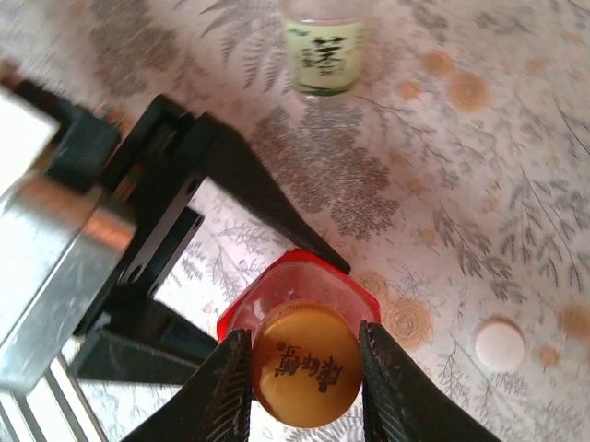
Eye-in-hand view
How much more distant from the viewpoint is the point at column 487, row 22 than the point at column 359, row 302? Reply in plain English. By about 20.2 cm.
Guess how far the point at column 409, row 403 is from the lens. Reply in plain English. That's 6.0 cm.
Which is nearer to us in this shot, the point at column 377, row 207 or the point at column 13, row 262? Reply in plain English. Pretty sure it's the point at column 13, row 262.
